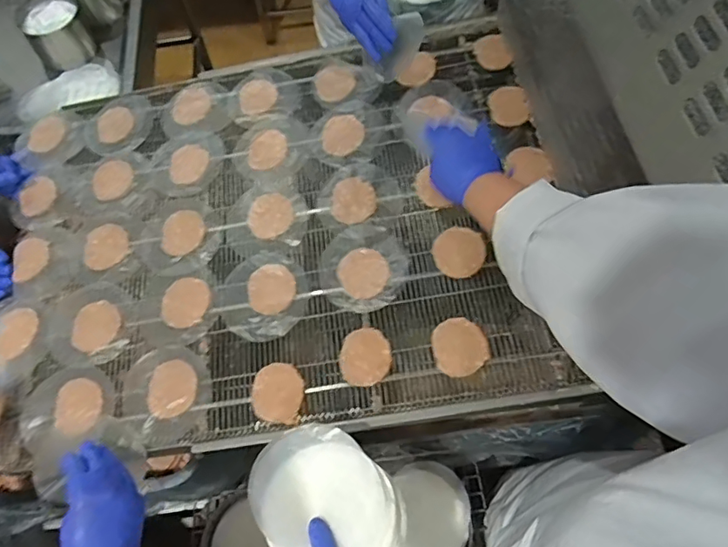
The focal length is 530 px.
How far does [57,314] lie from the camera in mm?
742

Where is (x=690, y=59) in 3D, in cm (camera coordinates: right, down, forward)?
(27.6, -18.1, 44.6)

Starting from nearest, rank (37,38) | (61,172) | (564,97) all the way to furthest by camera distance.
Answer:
(564,97)
(61,172)
(37,38)

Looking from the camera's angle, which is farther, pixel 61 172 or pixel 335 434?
pixel 61 172

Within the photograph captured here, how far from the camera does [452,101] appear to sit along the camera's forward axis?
807mm

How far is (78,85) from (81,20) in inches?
7.65

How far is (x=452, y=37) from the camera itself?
2.929 ft

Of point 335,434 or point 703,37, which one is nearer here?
point 703,37

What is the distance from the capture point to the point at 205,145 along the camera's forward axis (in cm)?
83.8

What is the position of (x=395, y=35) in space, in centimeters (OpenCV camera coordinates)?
(4.8, -36.1, 80.0)

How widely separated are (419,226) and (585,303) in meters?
0.342

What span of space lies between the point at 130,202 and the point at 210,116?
19.0 cm

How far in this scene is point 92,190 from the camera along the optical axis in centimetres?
83.5

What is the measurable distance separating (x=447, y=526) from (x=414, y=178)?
49.7 cm

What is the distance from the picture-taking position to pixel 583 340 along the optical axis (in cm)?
40.5

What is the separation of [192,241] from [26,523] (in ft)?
1.909

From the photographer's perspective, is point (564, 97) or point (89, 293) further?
point (89, 293)

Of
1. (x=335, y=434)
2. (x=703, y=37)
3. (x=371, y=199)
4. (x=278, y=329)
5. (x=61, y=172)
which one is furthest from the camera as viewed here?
(x=61, y=172)

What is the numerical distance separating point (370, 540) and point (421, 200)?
0.435 metres

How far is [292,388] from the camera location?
0.655m

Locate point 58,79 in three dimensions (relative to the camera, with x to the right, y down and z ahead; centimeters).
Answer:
(-71.4, -45.3, 123.6)

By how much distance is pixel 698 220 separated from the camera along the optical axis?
0.332 m

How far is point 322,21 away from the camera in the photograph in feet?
3.683
